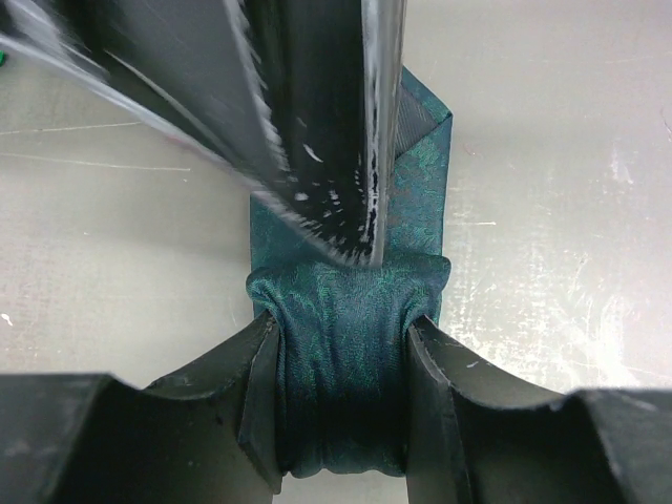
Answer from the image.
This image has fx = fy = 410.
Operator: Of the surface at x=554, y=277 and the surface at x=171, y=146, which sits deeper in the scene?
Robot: surface at x=171, y=146
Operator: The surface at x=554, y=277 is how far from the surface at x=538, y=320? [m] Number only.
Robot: 0.017
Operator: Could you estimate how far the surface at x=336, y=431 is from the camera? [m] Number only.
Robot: 0.124
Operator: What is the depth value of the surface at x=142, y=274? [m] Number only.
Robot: 0.173
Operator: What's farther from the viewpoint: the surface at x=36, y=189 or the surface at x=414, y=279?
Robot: surface at x=36, y=189
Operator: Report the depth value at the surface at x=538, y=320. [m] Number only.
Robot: 0.151
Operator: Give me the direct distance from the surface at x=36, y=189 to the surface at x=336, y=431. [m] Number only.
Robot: 0.168
